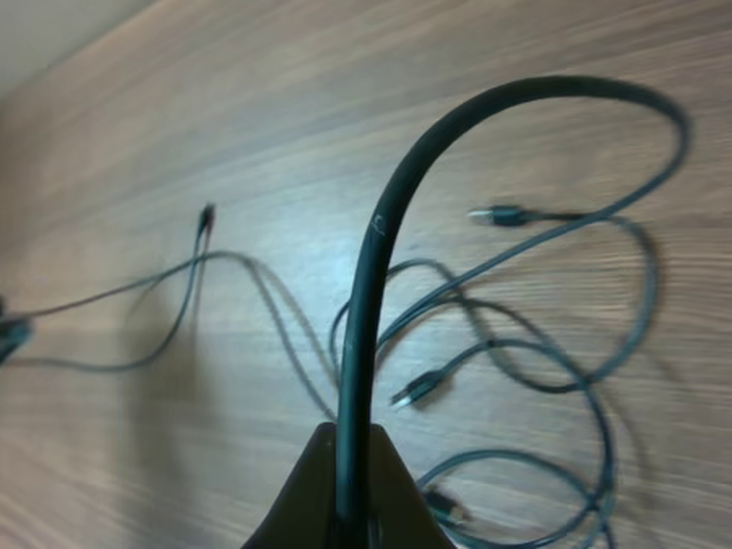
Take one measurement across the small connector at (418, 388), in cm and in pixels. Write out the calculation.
Physical size ≈ 3.7 cm
Opposite edges: (393, 405), (441, 373)
Size in pixels = √((441 - 393)² + (405 - 373)²) = 58 px
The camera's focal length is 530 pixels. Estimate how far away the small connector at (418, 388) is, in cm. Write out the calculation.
Distance from the camera = focal length · physical size / size in pixels = 530 · 3.7 / 58 = 33.8 cm
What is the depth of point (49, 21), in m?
0.675
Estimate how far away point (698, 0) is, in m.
0.267
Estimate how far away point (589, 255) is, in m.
0.276
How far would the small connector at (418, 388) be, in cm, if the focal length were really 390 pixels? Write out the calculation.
Distance from the camera = focal length · physical size / size in pixels = 390 · 3.7 / 58 = 24.9 cm
